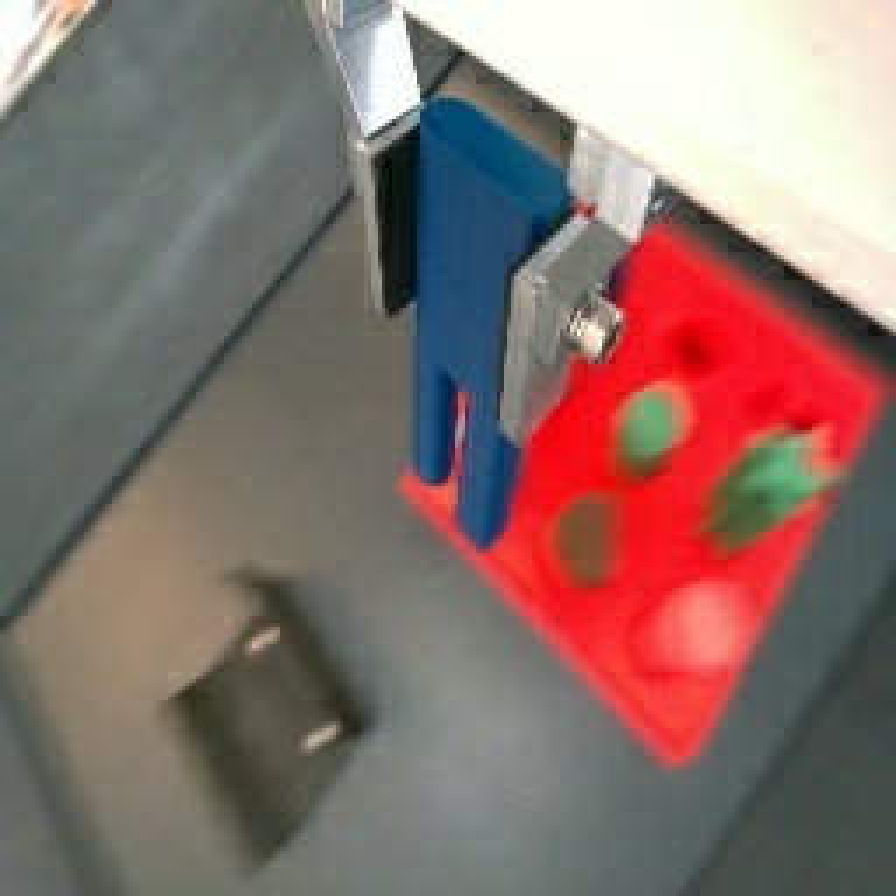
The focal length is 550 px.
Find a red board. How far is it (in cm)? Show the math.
Position in the image: (747, 365)
Opposite edges: (537, 629), (831, 339)
Span in pixels = sqrt((831 - 537)**2 + (629 - 339)**2) = 413 px
True span ~ 28.3 cm
Depth = focal length * true span / span in pixels = 550 * 28.3 / 413 = 37.7 cm
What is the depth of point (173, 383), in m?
0.503
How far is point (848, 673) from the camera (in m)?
0.362
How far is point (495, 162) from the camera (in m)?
0.117
